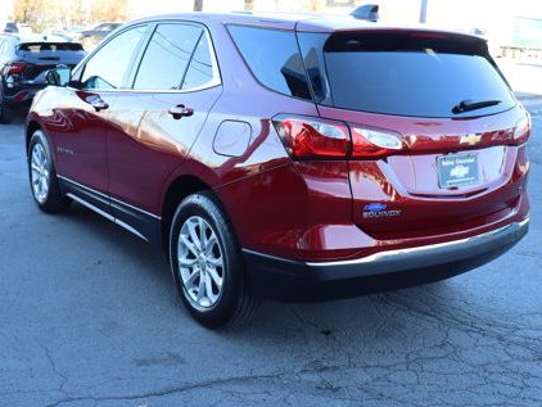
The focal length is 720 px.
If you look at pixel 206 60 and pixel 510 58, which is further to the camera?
pixel 510 58

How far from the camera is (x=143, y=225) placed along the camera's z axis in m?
4.84

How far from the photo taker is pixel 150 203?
184 inches

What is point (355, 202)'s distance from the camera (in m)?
3.49

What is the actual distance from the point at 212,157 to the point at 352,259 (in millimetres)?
1016

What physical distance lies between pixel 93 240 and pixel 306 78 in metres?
2.97

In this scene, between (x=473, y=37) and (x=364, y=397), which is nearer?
(x=364, y=397)

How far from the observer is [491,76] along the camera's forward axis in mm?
4287

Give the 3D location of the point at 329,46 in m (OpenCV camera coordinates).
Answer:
(0.30, -0.80, 3.68)

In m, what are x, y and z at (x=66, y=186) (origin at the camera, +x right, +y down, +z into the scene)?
(-1.75, -0.14, 6.17)

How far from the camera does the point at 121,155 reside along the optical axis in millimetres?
5036

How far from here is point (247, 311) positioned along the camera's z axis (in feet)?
13.3

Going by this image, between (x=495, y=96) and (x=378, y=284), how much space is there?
1395 millimetres

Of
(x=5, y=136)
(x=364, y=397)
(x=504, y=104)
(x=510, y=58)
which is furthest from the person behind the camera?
(x=510, y=58)

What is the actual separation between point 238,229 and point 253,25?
118cm

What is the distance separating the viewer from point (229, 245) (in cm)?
391

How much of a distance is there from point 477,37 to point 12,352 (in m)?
3.19

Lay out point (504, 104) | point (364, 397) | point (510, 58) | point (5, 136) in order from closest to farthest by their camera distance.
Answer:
point (364, 397)
point (504, 104)
point (5, 136)
point (510, 58)

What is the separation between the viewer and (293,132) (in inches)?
138

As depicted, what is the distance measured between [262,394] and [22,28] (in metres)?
42.9

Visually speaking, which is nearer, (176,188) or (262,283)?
(262,283)

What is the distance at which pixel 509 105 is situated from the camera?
426cm

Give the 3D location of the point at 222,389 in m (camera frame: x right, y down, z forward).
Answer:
(-0.24, 0.92, 3.53)
